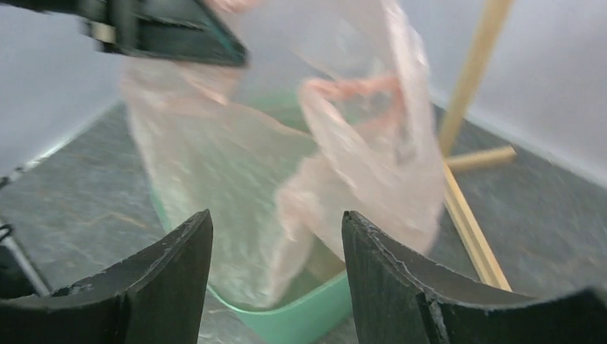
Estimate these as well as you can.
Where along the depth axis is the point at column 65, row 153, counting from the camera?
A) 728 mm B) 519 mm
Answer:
A
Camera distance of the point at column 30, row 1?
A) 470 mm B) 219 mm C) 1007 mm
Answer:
B
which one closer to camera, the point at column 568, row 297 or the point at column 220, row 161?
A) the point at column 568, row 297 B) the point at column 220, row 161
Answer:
A
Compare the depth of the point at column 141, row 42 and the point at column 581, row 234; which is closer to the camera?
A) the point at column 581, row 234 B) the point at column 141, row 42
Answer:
B
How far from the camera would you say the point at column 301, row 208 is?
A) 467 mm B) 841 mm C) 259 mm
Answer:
C
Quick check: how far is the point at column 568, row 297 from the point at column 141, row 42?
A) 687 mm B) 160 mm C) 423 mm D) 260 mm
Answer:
D
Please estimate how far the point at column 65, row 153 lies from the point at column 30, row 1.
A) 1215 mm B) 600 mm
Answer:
B
